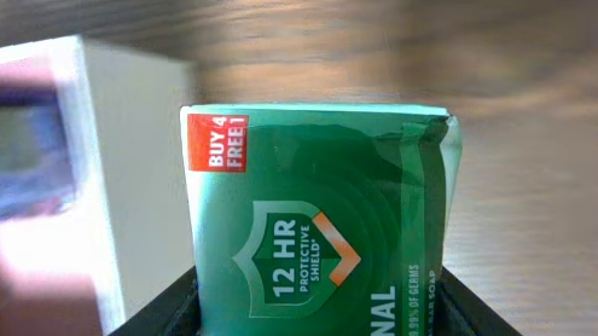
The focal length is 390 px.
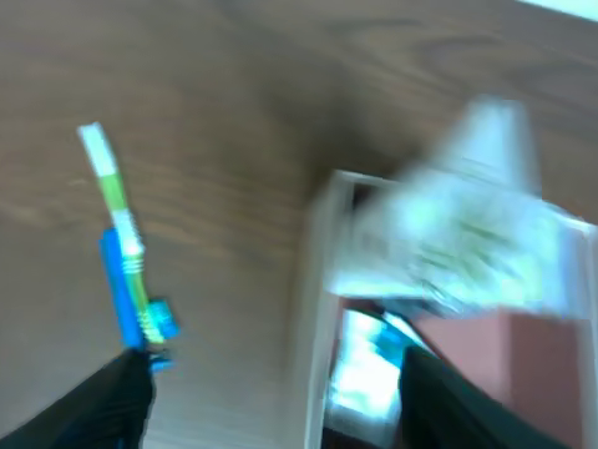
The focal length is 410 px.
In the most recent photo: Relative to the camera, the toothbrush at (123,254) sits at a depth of 12.1 inches.
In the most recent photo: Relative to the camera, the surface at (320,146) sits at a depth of 14.6 inches.
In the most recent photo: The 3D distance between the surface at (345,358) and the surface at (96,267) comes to 8.0 inches.
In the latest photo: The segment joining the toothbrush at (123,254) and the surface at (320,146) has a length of 7.6 inches.
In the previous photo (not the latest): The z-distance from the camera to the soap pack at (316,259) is 2.9 inches.
